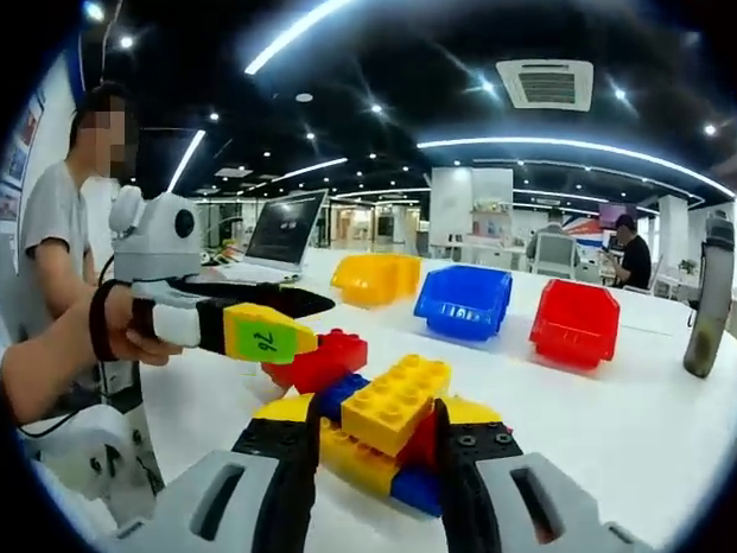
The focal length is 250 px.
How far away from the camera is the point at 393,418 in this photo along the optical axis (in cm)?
9.3

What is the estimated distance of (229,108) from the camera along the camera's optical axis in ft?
8.407

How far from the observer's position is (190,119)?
2507 mm

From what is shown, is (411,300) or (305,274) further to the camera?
(305,274)

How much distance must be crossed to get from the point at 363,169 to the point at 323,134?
1290mm

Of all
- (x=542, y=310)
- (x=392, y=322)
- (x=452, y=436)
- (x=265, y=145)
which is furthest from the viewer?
(x=265, y=145)

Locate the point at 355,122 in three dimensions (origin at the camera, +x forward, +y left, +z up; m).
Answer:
(3.353, 0.219, 2.389)

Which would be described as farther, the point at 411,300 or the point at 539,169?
the point at 539,169

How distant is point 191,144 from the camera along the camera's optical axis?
319.6 cm

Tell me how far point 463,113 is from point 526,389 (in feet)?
11.931

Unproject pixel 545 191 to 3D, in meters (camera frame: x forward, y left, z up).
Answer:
(4.443, -4.034, 1.983)

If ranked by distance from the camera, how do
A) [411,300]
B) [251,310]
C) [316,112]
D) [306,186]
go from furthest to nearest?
[306,186]
[316,112]
[411,300]
[251,310]

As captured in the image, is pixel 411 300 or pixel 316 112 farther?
pixel 316 112

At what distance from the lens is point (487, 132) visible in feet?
10.157

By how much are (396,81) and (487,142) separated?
218.5cm

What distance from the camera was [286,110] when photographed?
9.503 feet

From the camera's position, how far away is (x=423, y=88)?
2.321 metres

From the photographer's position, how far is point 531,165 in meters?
3.982

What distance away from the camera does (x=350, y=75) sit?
2169 millimetres

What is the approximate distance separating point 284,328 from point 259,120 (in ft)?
13.747

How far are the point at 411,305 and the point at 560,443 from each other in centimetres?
36.3

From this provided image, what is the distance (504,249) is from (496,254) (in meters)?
0.160

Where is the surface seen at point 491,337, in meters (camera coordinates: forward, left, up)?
(0.310, -0.171, -0.085)
